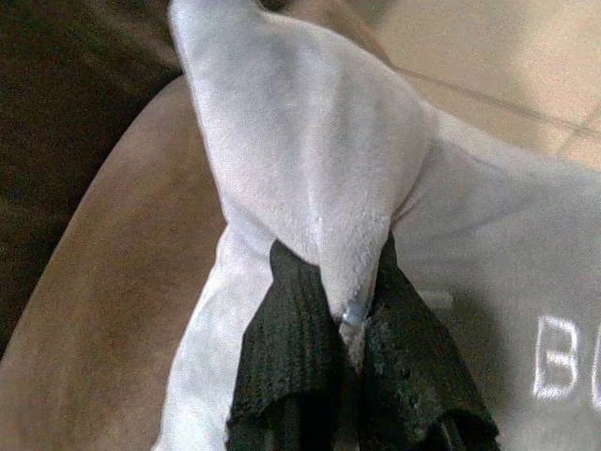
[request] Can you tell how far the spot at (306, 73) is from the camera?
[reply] 0.091 metres
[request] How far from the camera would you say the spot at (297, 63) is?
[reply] 0.092 metres
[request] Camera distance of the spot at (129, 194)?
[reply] 0.347 metres
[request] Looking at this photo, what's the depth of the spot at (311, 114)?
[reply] 0.087 metres
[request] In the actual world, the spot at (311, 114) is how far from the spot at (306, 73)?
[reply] 0.011 metres
